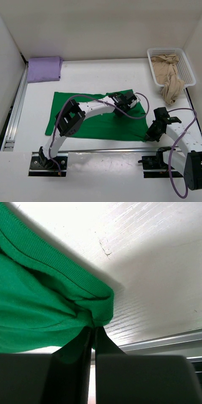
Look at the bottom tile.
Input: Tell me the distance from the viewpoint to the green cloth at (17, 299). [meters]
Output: That's 0.128 m.
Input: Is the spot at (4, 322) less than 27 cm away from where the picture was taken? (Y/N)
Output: Y
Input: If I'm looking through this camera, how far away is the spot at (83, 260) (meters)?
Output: 0.100 m or so.
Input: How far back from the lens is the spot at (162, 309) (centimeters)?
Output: The depth is 11.7 cm.
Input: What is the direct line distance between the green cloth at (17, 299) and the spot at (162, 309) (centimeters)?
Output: Just about 11.0 cm.
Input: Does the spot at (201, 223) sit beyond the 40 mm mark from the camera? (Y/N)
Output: Y
